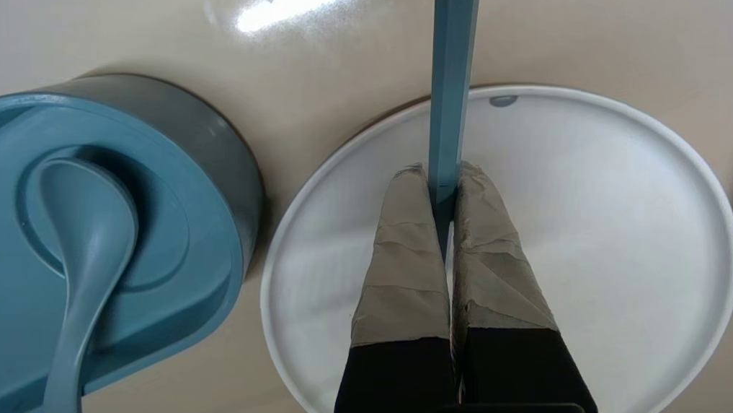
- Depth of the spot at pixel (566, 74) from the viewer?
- about 19.5 cm
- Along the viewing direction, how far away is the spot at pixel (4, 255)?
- about 22.8 cm
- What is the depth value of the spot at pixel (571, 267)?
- about 24.0 cm
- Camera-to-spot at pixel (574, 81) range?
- about 19.6 cm
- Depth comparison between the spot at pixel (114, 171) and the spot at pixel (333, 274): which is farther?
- the spot at pixel (333, 274)
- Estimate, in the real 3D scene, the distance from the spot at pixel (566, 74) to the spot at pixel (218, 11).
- about 14.7 cm
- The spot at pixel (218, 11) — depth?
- about 19.3 cm
